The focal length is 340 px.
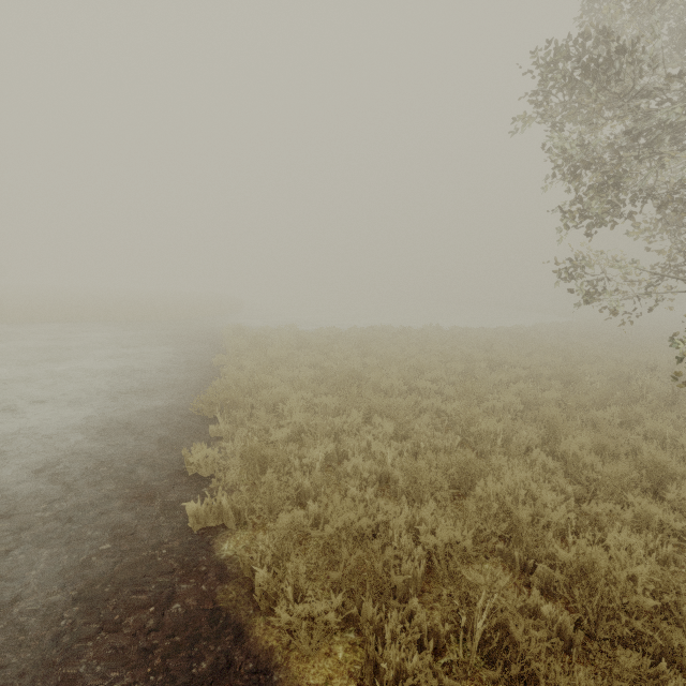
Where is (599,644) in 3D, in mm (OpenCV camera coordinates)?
(2109, 2479, 2818)

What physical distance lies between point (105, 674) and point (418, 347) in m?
12.9

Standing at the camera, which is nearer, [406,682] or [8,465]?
[406,682]

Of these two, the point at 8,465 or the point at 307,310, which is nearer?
the point at 8,465

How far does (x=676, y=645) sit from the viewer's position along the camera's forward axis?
100 inches

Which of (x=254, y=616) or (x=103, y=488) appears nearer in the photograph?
(x=254, y=616)

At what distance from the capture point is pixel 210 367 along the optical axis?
1127 centimetres

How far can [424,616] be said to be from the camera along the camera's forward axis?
269 centimetres

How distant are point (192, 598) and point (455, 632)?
92.1 inches

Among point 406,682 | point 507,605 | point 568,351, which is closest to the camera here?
point 406,682

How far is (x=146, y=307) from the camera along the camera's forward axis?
81.6ft

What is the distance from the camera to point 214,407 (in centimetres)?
686

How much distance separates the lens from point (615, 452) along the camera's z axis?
216 inches

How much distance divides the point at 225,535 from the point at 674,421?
27.6ft

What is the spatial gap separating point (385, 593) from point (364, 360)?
28.0ft

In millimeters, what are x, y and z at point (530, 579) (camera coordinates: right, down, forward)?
(1796, 2269, 3293)

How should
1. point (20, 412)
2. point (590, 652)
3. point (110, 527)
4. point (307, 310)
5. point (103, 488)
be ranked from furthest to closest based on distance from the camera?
point (307, 310) → point (20, 412) → point (103, 488) → point (110, 527) → point (590, 652)

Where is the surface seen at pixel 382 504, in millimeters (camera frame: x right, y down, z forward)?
(444, 1832, 3895)

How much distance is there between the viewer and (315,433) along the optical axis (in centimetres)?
623

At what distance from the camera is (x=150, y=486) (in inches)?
188

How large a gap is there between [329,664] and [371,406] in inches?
189

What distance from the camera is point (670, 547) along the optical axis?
3494 mm

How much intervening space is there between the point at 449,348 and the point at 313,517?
1181cm
